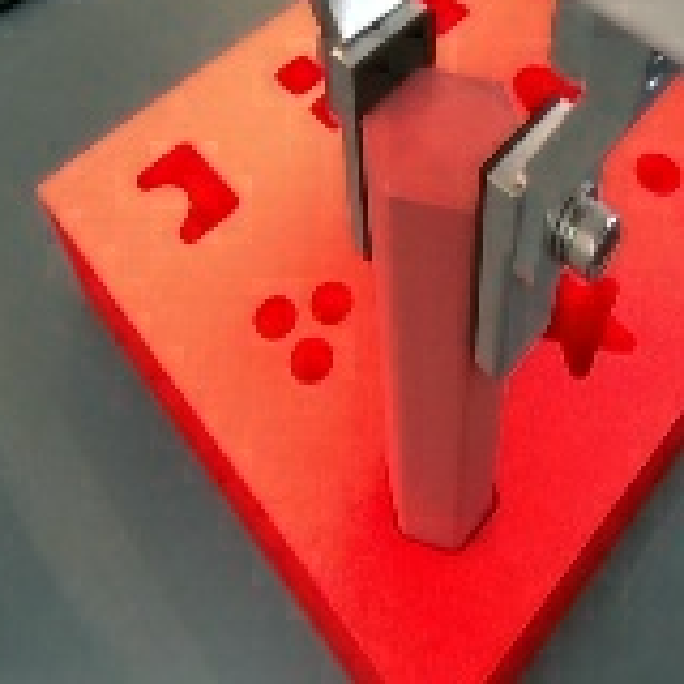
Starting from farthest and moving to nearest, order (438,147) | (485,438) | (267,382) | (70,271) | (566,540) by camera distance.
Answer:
(70,271), (267,382), (566,540), (485,438), (438,147)

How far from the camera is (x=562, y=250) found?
11.6 cm

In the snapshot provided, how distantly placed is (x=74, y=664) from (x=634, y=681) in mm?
198

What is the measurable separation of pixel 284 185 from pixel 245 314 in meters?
0.050

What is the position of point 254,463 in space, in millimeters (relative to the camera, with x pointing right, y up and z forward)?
(-27, -29, 215)

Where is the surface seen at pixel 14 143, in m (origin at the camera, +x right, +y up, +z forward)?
(-0.173, 0.078, 0.379)

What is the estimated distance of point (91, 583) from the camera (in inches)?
10.05

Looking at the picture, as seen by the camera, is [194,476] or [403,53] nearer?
[403,53]

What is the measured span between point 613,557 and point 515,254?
0.154 metres

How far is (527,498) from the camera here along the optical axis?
199mm

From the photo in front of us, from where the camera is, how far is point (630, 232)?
245 millimetres

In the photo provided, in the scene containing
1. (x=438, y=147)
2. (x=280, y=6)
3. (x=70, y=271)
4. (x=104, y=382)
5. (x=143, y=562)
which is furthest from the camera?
(x=280, y=6)

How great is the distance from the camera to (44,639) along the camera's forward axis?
247 millimetres

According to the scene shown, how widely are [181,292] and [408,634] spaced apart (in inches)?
5.00

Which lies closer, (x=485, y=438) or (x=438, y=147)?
(x=438, y=147)

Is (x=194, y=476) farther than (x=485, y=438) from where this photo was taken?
Yes

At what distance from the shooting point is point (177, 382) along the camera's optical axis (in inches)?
9.19

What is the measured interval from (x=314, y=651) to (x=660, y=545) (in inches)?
5.21

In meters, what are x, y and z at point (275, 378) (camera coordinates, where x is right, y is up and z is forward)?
(-0.022, -0.010, 0.230)

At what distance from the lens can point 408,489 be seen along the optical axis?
182mm

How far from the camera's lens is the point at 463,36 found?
312 millimetres

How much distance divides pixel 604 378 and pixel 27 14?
386 millimetres

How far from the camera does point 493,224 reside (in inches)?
4.69
